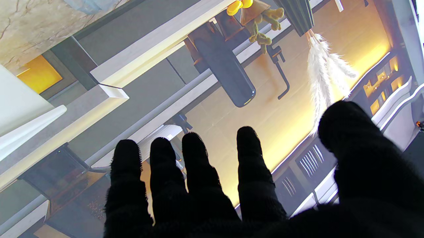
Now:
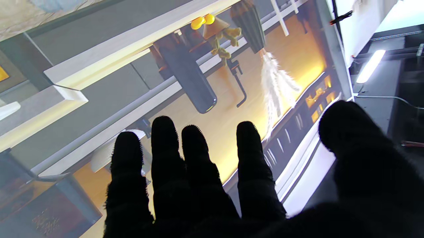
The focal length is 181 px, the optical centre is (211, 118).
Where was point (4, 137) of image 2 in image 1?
[62, 132]
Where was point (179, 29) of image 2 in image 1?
[214, 17]
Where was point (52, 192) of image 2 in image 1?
[102, 182]
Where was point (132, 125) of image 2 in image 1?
[169, 120]
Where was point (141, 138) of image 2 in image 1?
[176, 134]
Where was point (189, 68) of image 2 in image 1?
[225, 59]
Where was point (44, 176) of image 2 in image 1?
[96, 167]
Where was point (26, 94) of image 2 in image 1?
[77, 94]
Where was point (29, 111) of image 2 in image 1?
[80, 109]
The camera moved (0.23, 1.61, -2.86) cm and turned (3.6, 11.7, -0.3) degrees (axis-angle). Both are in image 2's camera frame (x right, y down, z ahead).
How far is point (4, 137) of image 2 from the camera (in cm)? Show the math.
Match in image 1: (62, 132)
Lens distortion: too large to triangulate
Depth by eye ≈ 36.2 cm
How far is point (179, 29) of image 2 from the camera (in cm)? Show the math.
Match in image 1: (214, 17)
Lens distortion: small
With the camera's turn undone = (214, 17) rotated by (-3.6, -11.7, 0.3) degrees = (178, 30)
Parallax in x = 178 - 179 = -1 px, too small to triangulate
Depth by eye ≈ 53.8 cm
